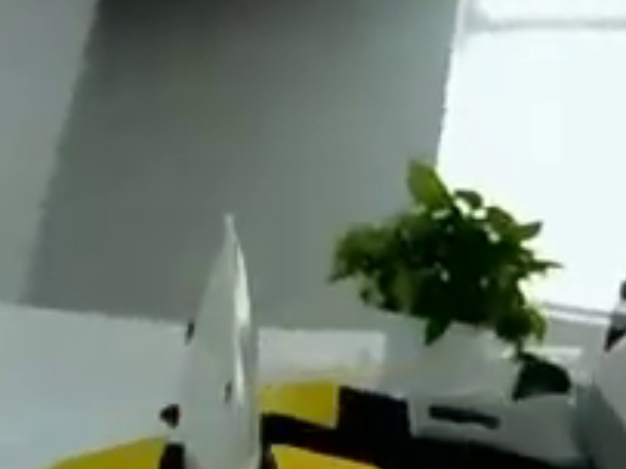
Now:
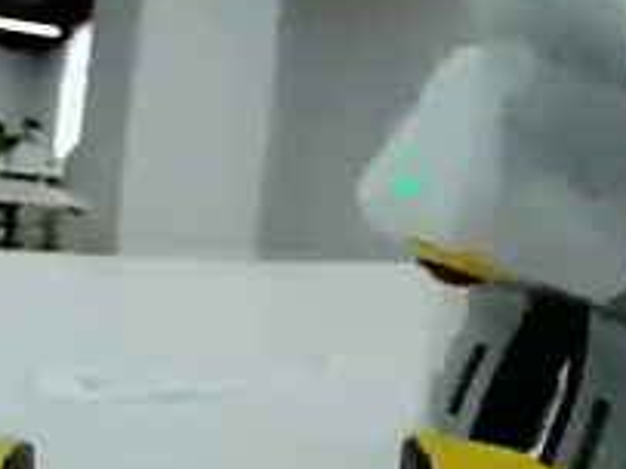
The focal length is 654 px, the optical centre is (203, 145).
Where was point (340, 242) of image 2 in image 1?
[107, 298]
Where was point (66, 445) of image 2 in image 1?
out of view
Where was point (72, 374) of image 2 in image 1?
out of view
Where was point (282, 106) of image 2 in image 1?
[73, 147]
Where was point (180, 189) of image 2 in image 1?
out of view
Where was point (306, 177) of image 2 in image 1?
[88, 221]
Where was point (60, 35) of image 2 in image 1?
out of view
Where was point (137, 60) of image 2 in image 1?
out of view
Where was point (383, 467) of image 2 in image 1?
out of view
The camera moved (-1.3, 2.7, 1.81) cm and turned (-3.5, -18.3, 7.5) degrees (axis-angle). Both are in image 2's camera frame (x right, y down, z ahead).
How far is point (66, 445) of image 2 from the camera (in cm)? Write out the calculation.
Match in image 1: out of view, so can't triangulate
Depth by eye ≈ 32.3 cm
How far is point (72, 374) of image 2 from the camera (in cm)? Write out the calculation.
Match in image 1: out of view, so can't triangulate
Depth by eye ≈ 44.4 cm
